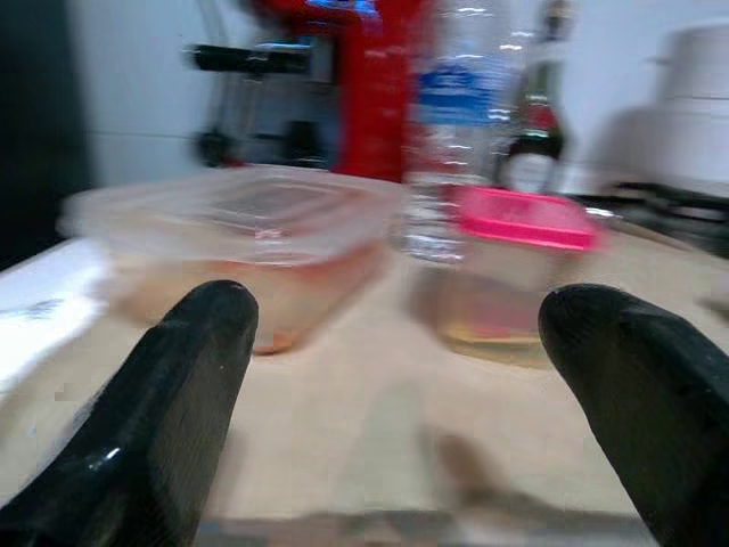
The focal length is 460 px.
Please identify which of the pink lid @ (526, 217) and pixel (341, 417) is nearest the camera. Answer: Pixel (341, 417)
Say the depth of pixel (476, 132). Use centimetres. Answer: Approx. 32.4 cm
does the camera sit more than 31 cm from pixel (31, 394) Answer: Nope
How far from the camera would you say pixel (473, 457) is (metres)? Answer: Approx. 0.157 m
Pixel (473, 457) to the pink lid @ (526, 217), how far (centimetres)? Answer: Approx. 11.0 cm
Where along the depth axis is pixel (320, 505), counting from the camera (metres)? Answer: Approx. 0.137 m
